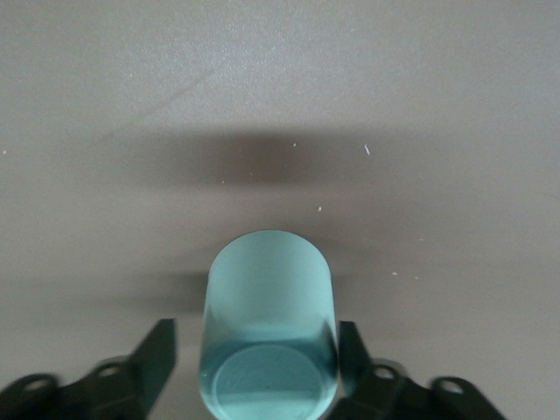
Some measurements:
What's the range from the camera to the cup @ (267, 289), in millimetres?
about 148 mm

Is it more than 83 mm from the camera to the surface at (296, 129)?
yes

What distance is the surface at (542, 226) from the camera at, in millimetres?
about 203 mm

